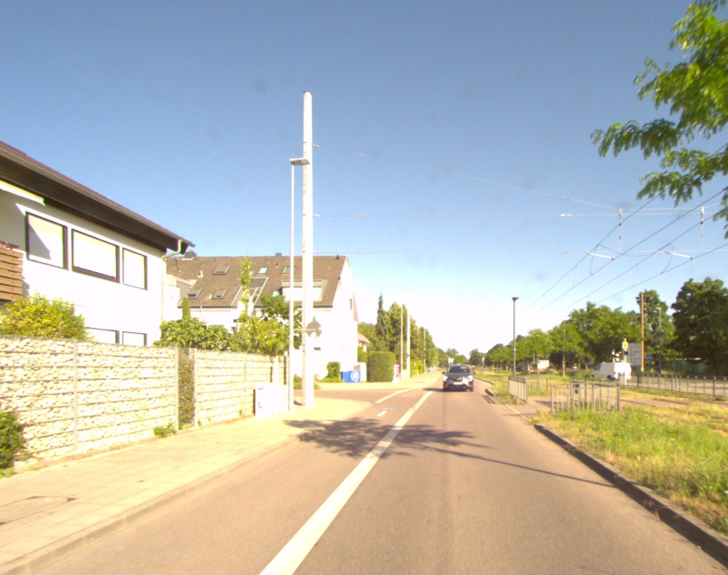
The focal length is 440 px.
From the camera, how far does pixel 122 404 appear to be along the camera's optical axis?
336 inches

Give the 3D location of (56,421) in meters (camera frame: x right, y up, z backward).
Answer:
(-4.49, -2.08, -7.28)

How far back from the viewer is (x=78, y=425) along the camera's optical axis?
25.1 feet

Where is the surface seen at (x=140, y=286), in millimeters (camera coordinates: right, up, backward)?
(-7564, -138, -17388)

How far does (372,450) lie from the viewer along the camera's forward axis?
28.0ft

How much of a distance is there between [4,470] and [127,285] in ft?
36.8

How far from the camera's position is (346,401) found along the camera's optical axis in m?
20.8

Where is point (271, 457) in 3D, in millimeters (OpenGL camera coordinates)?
(-1639, -3135, -8050)

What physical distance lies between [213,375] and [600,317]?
5247 centimetres

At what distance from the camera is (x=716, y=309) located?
37330 millimetres

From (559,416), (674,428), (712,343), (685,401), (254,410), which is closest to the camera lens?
(674,428)

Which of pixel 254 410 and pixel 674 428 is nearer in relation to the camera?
pixel 674 428

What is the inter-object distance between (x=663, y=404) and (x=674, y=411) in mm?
2942

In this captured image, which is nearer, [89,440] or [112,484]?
[112,484]

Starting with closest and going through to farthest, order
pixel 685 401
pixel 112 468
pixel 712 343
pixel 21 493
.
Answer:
pixel 21 493 < pixel 112 468 < pixel 685 401 < pixel 712 343

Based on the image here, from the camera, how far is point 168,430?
961 centimetres

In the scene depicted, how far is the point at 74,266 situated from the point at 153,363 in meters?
6.96

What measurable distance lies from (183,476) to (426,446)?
4309 millimetres

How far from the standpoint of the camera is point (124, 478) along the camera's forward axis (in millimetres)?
6666

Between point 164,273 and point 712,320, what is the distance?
4354 cm

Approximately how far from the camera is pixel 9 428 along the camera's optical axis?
6.55m

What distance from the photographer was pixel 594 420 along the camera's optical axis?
31.3 feet
